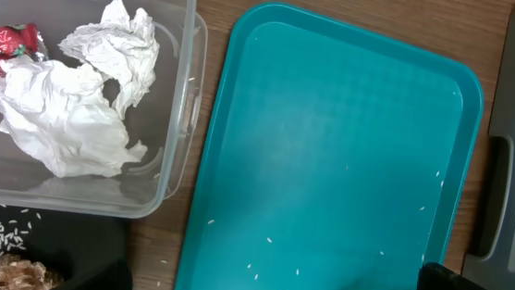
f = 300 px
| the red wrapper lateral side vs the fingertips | Left |
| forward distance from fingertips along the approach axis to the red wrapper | 19.3 centimetres |
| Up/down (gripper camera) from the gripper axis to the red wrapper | Up |
